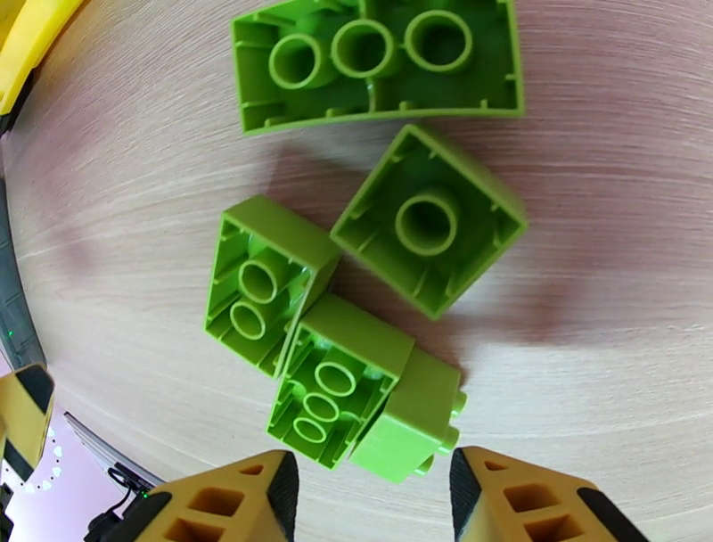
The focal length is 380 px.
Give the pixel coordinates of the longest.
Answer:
[378, 62]

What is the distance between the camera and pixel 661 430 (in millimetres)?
100

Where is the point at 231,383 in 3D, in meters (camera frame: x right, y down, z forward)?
(-0.066, 0.050, 0.168)

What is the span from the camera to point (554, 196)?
0.09 m

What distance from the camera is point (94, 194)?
0.15 meters

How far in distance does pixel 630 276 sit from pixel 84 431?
704 millimetres

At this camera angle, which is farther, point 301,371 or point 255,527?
point 301,371

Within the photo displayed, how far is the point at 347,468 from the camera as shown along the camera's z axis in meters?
0.17

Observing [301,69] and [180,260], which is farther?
[180,260]

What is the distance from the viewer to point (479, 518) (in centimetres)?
6.3

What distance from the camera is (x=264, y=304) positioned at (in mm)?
107

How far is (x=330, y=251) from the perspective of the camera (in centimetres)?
10.2

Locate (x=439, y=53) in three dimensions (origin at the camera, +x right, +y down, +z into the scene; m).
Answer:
(0.016, -0.052, 0.073)

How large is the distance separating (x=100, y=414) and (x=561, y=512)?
0.45m

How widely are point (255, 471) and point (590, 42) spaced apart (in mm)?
130

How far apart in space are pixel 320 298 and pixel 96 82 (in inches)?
5.90

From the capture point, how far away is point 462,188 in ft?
0.27

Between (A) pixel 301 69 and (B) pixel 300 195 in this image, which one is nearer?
(A) pixel 301 69
